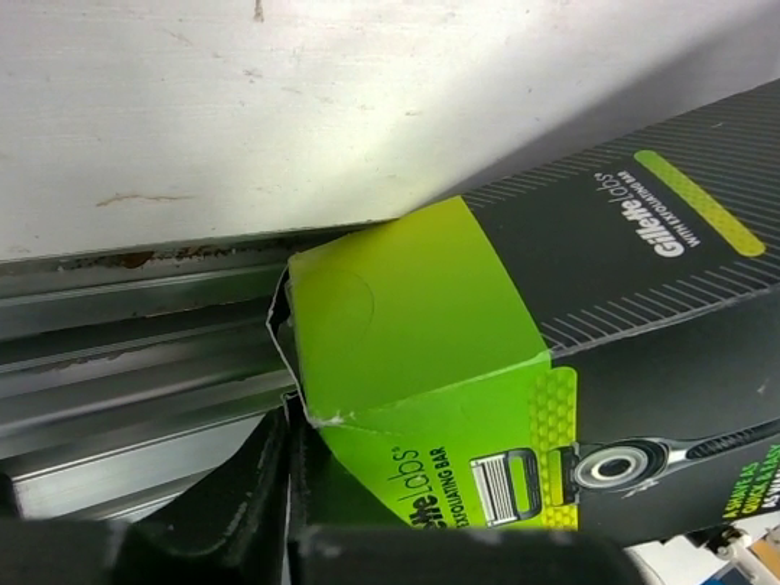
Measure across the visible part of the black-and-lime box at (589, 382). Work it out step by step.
Actual span ≈ 9.5 cm
Edges: (515, 175), (645, 538)
Apparent span = √((645 - 515)² + (538 - 175)²) = 386 px
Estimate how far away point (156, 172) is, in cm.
9.8
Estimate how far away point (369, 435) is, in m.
0.11
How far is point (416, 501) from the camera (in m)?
0.12
